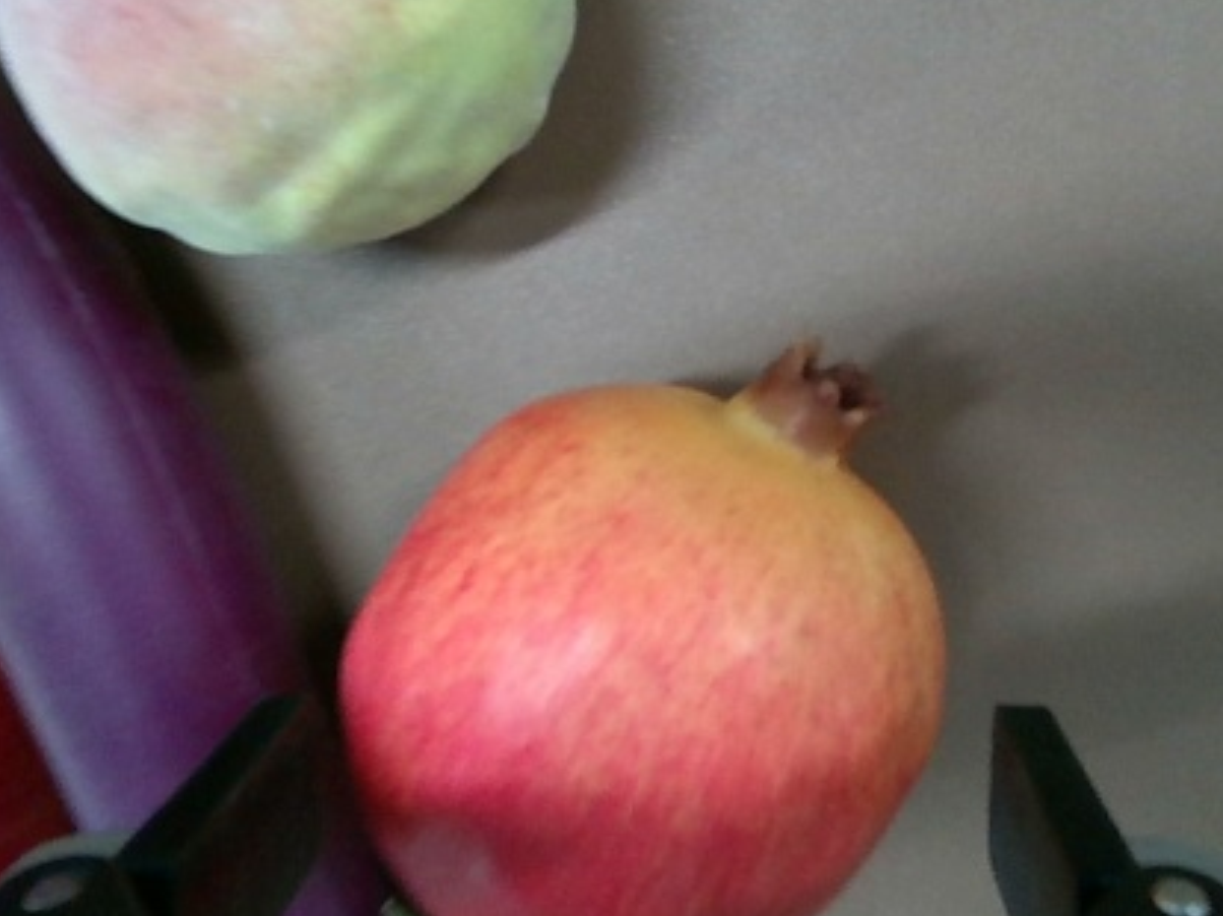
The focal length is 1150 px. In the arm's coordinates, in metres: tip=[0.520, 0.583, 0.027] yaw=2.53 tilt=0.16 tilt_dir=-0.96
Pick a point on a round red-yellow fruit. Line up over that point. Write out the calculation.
Round red-yellow fruit: pixel (645, 678)
Going straight down, the gripper lands at: (664, 731)
Error right in the picture ~ 0.005 m
Error up in the picture ~ 0.022 m
Picture right, in the arm's axes = (cos(yaw), sin(yaw)) = (cos(2.53), sin(2.53)) = (-0.819, 0.574)
Picture up, in the arm's axes = (-sin(yaw), cos(yaw)) = (-0.574, -0.819)
Move = error right * picture right + error up * picture up = 0.005 * (-0.819, 0.574) + 0.022 * (-0.574, -0.819) = (-0.017, -0.015) m
Target = tip + move = (0.520, 0.583) + (-0.017, -0.015) = (0.503, 0.568) m
Length of the move = sqrt((-0.017)**2 + (-0.015)**2) = 0.023 m
Lined up to begin with (within 0.02 m)? 0.023 >= 0.02, so no
